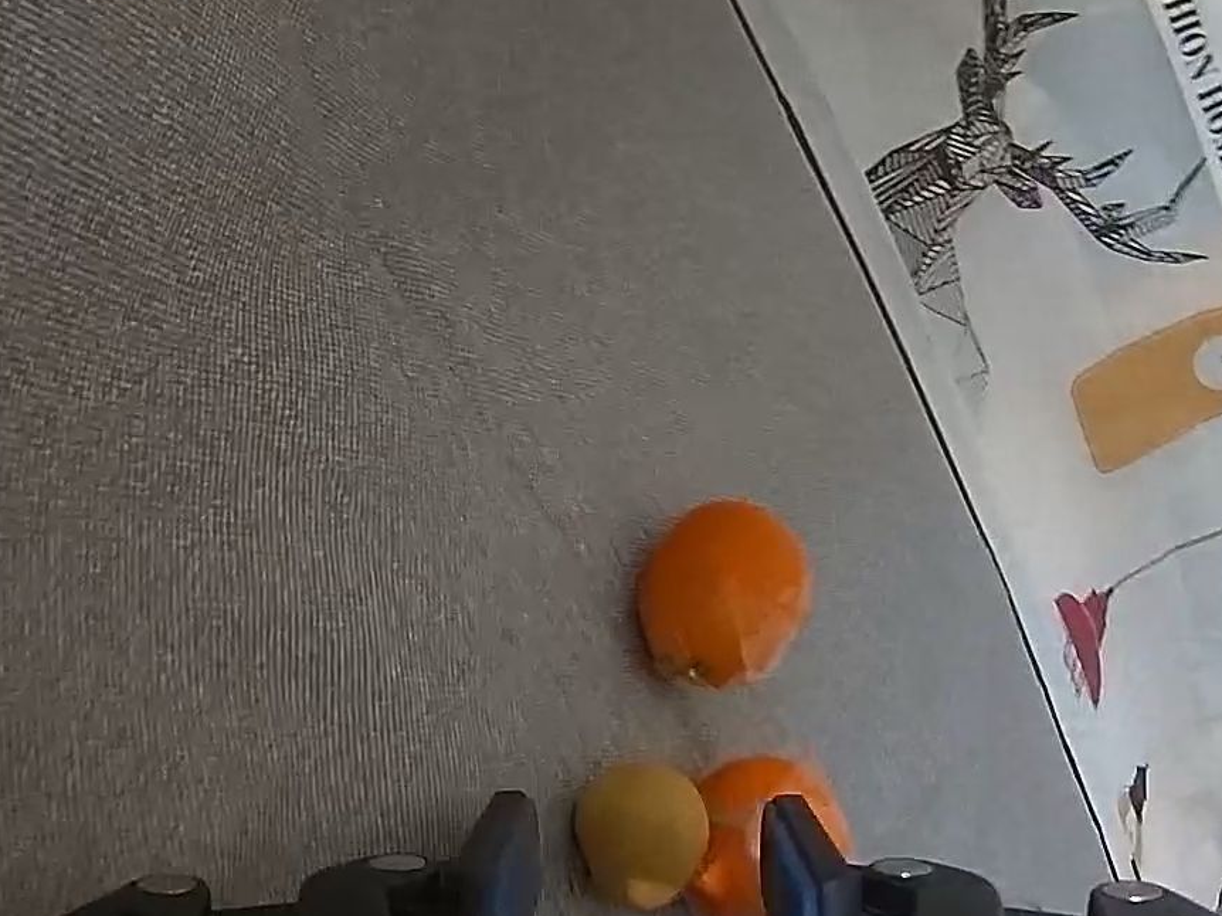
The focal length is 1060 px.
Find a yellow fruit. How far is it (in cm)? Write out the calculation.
Location: (644, 831)
Edge pixels: (576, 836), (708, 836)
Span in the image = 708 - 576 = 132 px
Actual span ~ 2.4 cm
Depth = focal length * actual span / span in the image = 1060 * 2.4 / 132 = 19.3 cm
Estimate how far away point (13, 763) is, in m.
0.11
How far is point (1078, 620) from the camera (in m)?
0.52
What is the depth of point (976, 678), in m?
0.39
